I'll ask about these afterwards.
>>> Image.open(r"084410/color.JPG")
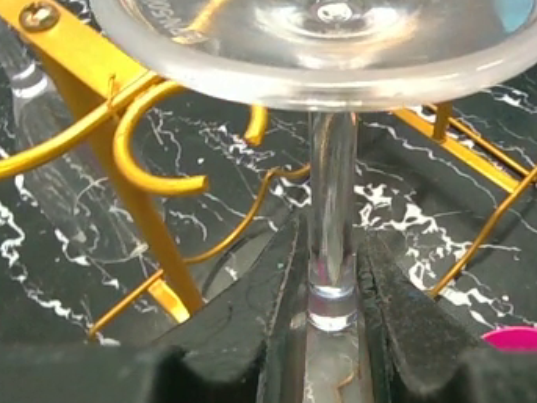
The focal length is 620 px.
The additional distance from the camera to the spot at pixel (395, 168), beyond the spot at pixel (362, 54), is forty-three centimetres.
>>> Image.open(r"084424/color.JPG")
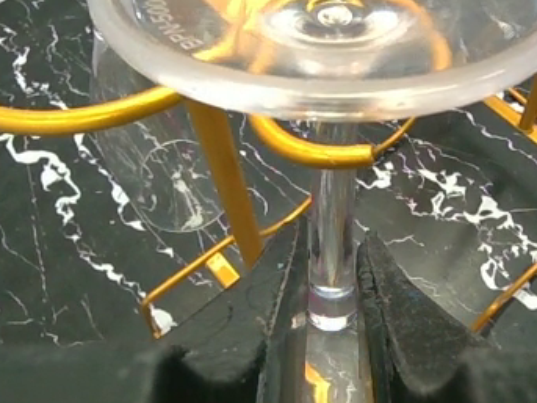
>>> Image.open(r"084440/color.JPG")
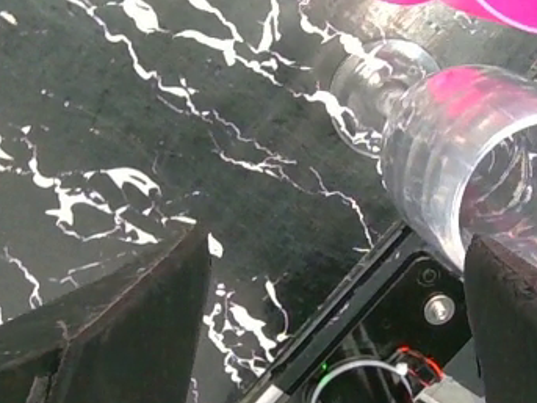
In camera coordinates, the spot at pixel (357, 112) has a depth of thirty-four centimetres.
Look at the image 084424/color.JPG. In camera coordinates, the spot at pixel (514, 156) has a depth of forty-seven centimetres.
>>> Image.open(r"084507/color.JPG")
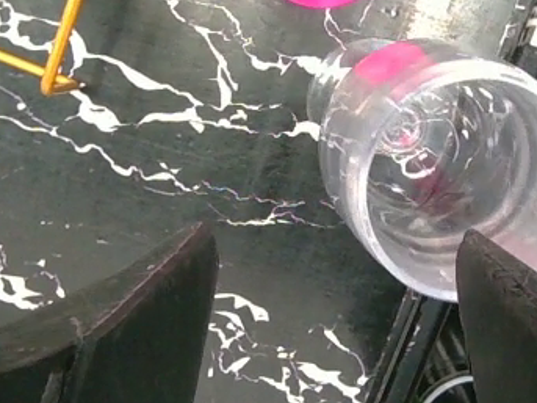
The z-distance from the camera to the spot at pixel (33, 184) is thirty-three centimetres.
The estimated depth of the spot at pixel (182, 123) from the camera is thirty-two centimetres.
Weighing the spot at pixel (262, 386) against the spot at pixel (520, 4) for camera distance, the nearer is the spot at pixel (520, 4).
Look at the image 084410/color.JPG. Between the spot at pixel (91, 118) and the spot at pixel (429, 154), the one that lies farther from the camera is the spot at pixel (429, 154).
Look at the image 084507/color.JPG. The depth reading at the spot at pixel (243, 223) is thirty-three centimetres.
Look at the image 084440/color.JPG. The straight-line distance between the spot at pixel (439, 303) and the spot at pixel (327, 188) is eleven centimetres.
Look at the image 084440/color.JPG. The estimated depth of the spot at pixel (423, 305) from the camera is thirty-nine centimetres.
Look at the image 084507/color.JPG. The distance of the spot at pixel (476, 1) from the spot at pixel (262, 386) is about twenty-four centimetres.
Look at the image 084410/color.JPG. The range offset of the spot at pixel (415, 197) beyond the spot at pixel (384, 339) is forty-one centimetres.
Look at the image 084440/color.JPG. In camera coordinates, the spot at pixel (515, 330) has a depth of ten centimetres.
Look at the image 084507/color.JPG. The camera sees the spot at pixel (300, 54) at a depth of thirty-one centimetres.
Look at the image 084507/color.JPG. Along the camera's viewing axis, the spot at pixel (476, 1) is thirty centimetres out.
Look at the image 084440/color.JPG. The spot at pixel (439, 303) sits thirty-nine centimetres from the camera.
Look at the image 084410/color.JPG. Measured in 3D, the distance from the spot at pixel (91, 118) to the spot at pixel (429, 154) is forty-two centimetres.
